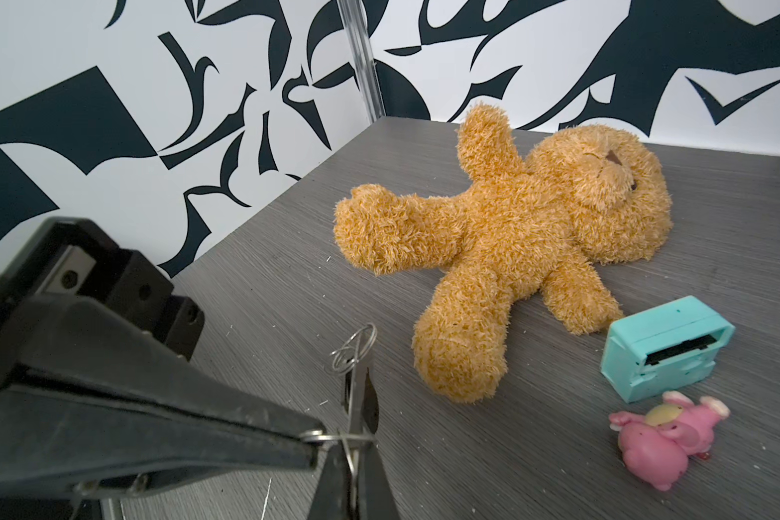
> If the gripper pulled the teal toy located at 661,348 sideways toward itself, which way would the teal toy located at 661,348 slide, right or left, from the camera's view?
left
> Suppose the image is mirrored top-to-bottom; is the teal toy located at 661,348 then positioned higher in it than the tan teddy bear located at 562,209?
yes
> From the camera's perspective, if the gripper moves sideways to knock the teal toy located at 661,348 aside, is the gripper side farthest from the teal toy located at 661,348 its left or right?
left
